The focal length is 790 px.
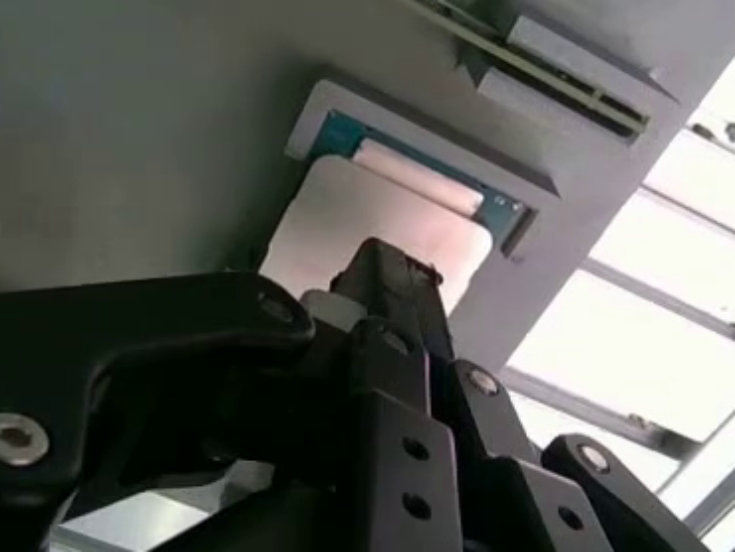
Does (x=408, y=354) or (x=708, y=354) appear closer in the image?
(x=408, y=354)

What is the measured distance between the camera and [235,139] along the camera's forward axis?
0.575 feet

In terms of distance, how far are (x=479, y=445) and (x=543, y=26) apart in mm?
76

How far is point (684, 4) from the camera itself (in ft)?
0.528

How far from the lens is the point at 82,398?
78 millimetres

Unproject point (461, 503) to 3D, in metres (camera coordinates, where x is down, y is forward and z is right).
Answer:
(0.031, 0.106, 0.013)

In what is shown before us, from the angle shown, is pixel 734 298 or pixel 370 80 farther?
pixel 734 298

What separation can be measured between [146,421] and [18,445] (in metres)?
0.030

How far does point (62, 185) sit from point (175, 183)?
0.027m

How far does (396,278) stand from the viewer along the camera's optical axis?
0.152 m

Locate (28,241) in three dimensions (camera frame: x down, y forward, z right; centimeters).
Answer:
(-0.8, 18.7, -8.2)

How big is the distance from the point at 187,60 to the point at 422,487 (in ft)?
0.379

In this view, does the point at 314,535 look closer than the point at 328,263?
Yes

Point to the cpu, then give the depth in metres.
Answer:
[332,233], 0.170 metres

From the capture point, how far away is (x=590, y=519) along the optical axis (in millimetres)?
96

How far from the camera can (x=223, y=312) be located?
0.105 metres

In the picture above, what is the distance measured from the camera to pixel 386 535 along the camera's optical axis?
2.92 inches

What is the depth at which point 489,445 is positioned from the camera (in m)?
0.108
